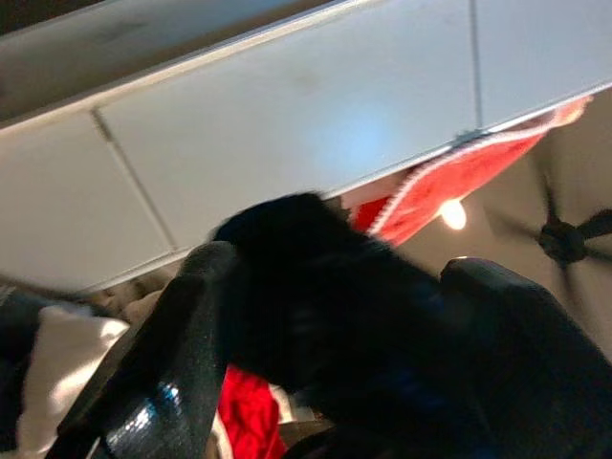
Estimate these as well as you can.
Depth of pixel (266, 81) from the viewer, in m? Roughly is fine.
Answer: 0.24
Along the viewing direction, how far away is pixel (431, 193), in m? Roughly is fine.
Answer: 0.36
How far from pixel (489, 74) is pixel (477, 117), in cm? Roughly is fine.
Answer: 3
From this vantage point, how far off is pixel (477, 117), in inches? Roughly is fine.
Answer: 11
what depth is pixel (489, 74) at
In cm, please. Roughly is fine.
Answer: 27
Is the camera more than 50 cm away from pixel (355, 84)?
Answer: No
